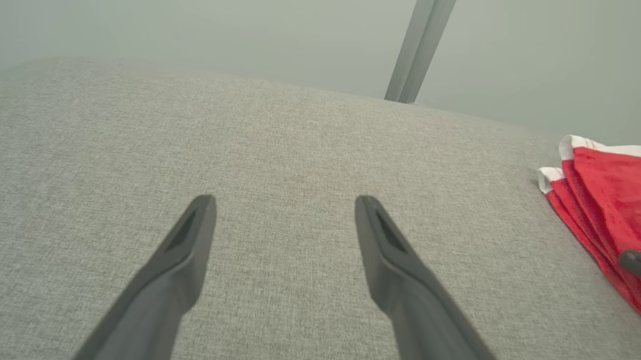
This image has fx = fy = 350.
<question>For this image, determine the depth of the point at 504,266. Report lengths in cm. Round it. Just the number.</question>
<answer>24</answer>
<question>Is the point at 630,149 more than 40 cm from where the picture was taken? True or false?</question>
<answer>False.</answer>
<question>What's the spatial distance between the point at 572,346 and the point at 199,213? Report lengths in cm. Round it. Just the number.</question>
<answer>22</answer>
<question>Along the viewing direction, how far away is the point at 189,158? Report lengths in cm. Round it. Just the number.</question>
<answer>26</answer>
